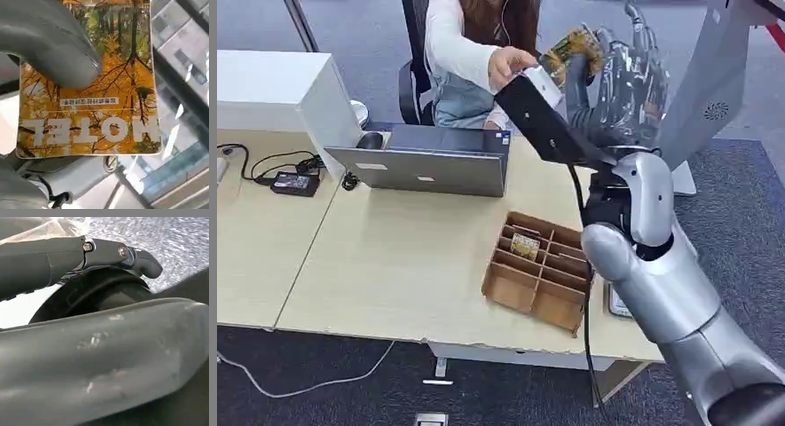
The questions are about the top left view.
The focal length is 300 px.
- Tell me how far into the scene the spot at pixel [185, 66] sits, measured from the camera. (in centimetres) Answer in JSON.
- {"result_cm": 333.0}
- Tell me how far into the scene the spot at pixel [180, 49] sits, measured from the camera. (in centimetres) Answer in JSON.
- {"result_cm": 330.9}
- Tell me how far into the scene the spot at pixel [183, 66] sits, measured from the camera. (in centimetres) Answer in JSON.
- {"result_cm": 333.9}
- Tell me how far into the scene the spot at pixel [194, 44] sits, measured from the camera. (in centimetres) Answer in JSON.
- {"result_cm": 324.5}
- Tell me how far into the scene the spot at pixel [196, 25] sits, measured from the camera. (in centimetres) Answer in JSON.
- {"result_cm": 319.1}
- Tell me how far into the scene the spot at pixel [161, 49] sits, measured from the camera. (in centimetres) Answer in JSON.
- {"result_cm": 338.5}
